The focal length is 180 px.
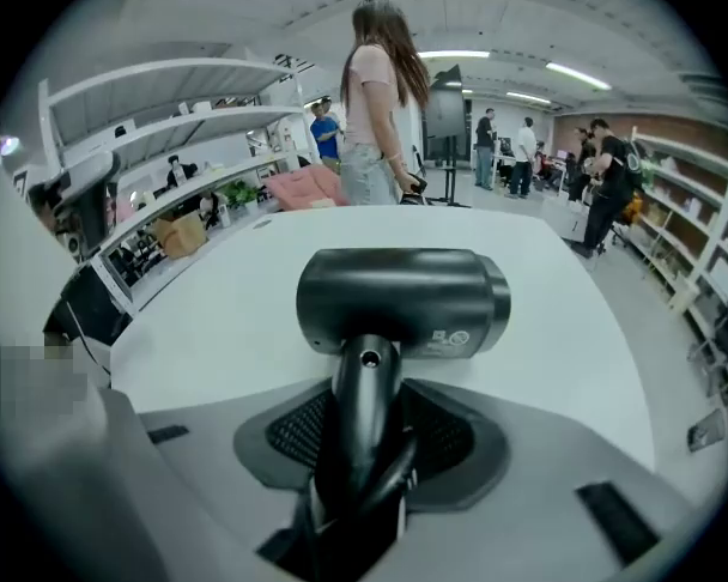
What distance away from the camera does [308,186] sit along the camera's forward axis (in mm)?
1370

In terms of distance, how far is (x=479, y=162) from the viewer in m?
2.95

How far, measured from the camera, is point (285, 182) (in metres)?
1.19

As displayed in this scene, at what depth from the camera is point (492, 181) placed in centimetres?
303.4

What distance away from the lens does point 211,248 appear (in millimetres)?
936

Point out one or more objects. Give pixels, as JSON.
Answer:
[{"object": "hair dryer", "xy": [399, 302]}]

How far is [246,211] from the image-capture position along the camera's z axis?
49.98 inches

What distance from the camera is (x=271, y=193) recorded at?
1100mm

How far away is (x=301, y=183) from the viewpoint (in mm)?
1321
